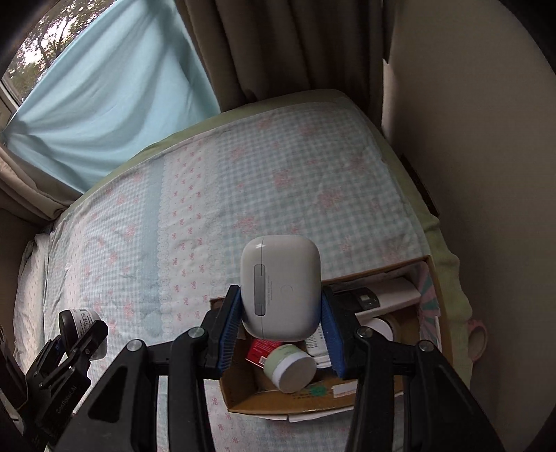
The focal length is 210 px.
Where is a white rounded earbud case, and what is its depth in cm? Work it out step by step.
Pixel: (280, 289)
Opposite edges: (280, 234), (280, 340)
Apparent size = 340 − 234 = 106 px
Real size ≈ 5.5 cm
Depth = focal length × real size / apparent size = 210 × 5.5 / 106 = 10.9 cm
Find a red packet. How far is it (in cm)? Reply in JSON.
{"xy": [261, 351], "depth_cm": 29.3}
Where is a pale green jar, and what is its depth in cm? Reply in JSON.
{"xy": [290, 367], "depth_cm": 25.1}
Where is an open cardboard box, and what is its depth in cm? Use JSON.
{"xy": [240, 393], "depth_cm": 25.7}
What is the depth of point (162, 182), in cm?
53.1
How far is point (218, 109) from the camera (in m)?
0.783
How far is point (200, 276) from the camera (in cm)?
40.7
